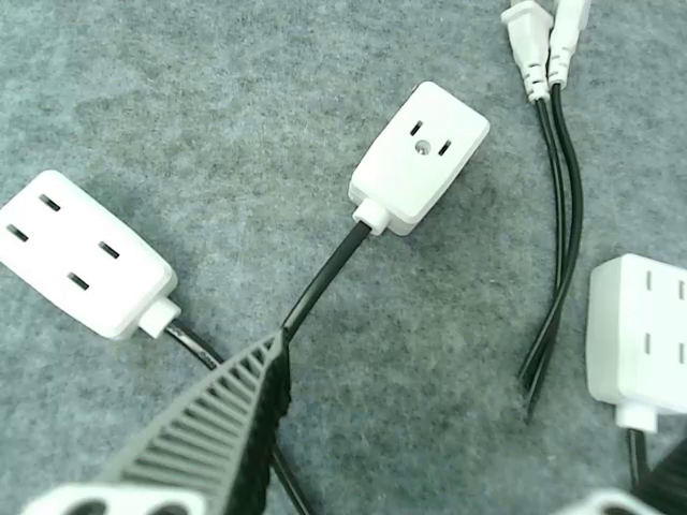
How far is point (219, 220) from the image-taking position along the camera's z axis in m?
0.140

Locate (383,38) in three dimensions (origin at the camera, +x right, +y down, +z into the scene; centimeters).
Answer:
(1.7, -7.1, 16.2)

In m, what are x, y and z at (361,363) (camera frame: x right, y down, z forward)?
(0.008, 0.030, 0.134)

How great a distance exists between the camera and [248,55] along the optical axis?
154 millimetres

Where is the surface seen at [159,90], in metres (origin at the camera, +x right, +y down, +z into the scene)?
(-0.052, -0.049, 0.148)

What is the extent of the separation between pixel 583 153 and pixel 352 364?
0.335 ft

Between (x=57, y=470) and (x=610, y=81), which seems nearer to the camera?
(x=57, y=470)

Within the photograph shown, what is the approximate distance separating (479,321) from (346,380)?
4.2 cm

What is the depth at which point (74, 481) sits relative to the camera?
0.387 ft

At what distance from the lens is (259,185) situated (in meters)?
0.144

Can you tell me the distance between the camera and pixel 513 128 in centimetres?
15.9

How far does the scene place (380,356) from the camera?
0.135 m

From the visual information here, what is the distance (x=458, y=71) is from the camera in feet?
0.532

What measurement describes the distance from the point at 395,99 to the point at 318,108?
0.025 metres

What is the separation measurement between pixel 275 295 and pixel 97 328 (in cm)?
4.5

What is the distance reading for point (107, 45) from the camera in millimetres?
149

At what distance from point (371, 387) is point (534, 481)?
0.050 m

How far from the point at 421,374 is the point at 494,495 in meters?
0.036

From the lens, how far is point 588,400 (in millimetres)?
140
